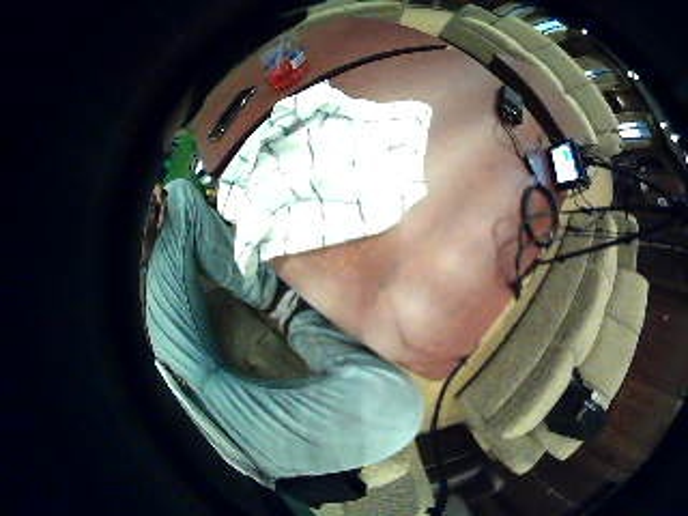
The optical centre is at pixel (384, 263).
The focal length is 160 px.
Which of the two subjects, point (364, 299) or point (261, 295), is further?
point (261, 295)

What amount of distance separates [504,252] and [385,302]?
25.5cm

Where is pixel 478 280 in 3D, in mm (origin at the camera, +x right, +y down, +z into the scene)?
(177, 32, 282)

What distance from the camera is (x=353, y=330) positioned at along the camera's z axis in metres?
0.263

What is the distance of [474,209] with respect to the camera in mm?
267

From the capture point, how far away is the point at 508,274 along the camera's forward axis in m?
0.287

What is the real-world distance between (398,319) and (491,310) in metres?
0.198

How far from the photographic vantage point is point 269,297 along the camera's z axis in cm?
54.2

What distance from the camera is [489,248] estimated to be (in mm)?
277

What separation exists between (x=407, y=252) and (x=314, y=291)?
0.162 meters

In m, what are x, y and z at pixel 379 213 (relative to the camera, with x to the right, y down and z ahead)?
(-0.008, -0.075, 0.240)

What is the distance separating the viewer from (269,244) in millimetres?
220

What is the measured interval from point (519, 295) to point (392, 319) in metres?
0.286

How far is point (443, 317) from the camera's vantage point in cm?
28.1

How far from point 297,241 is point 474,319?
0.347 meters

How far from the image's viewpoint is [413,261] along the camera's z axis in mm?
264

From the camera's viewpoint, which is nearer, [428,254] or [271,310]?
[428,254]

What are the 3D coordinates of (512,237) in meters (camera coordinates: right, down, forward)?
(0.266, -0.054, 0.280)

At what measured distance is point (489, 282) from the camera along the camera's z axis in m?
0.285

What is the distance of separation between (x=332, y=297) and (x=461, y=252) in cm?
23.3

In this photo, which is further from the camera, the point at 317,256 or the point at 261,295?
the point at 261,295
